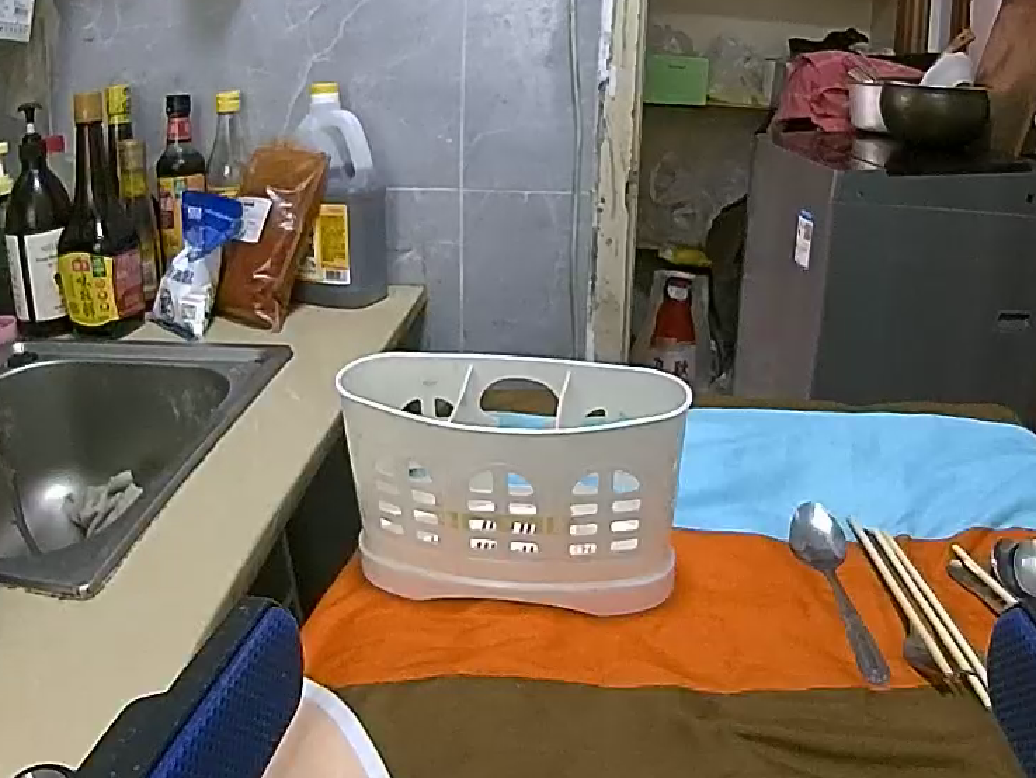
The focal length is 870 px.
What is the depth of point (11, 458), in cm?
73.4
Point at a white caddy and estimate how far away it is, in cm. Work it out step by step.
Position in the image: (513, 479)
Opposite edges: (352, 467), (675, 495)
Size in pixels = sqrt((675 - 352)**2 + (495 - 467)**2) = 324 px
Actual size ~ 17.7 cm
Depth = focal length * actual size / size in pixels = 870 * 17.7 / 324 = 47.5 cm
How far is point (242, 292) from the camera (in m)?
0.873
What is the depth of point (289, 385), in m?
0.743
